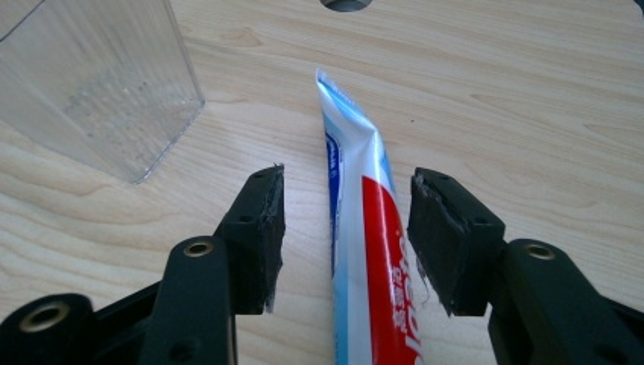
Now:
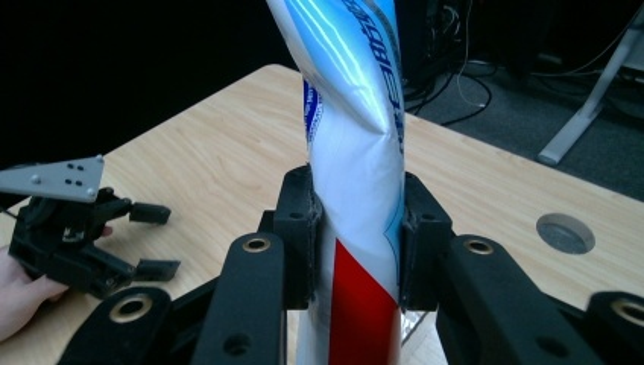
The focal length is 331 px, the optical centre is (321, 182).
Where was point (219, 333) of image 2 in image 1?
on the gripper
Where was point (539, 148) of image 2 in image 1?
hidden
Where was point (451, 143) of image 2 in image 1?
out of view
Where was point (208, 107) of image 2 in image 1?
out of view
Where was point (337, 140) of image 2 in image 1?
moved
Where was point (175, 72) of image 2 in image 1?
out of view
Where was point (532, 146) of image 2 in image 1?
hidden
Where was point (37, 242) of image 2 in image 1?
out of view
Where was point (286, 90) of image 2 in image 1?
out of view
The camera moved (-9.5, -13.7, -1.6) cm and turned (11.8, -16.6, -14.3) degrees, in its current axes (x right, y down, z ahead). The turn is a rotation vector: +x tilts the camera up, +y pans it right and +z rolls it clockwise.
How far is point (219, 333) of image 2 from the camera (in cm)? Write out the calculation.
Match in image 1: it moves with the camera, so can't triangulate
Depth by eye ≈ 5.0 cm
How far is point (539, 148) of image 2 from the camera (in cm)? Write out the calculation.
Match in image 1: hidden, so can't triangulate
Depth by eye ≈ 127.3 cm
